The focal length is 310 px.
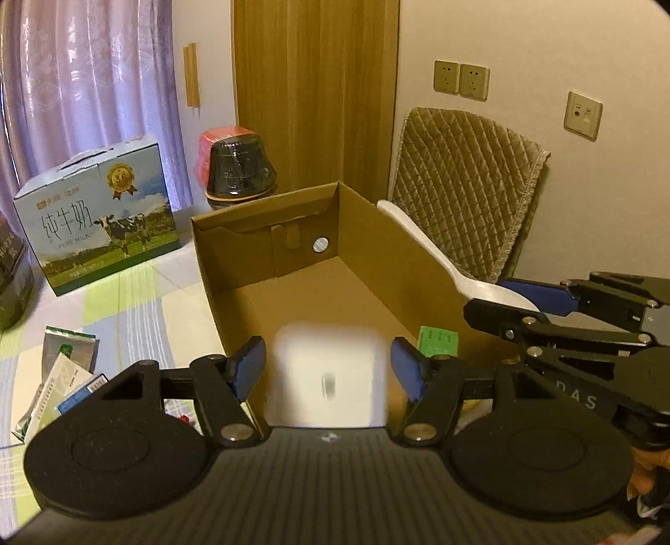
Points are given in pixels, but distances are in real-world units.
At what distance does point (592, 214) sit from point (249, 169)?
717mm

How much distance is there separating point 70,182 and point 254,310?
35.5 cm

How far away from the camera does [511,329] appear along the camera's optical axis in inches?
5.50

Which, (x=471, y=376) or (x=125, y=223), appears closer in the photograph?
(x=471, y=376)

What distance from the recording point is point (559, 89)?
458mm

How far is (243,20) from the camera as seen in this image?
1.628ft

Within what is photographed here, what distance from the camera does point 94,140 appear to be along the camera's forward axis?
3.198 feet

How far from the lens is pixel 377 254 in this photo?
40.0 centimetres

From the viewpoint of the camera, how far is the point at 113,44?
2.636 feet

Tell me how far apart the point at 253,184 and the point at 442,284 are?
1.114 ft

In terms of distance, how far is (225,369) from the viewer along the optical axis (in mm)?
101

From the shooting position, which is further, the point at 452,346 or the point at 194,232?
the point at 194,232

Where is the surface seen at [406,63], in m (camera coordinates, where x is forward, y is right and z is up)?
(0.762, 0.226, 0.599)

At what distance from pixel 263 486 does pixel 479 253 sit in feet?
2.561

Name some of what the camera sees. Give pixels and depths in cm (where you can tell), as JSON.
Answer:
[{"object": "checked tablecloth", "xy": [125, 301], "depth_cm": 41.3}, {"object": "blurred white block", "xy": [326, 372]}]

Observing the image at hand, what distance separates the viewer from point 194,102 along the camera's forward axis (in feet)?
2.744

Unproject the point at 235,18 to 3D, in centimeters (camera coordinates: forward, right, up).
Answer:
(48.5, -19.8, 52.4)

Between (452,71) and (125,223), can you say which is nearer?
(125,223)
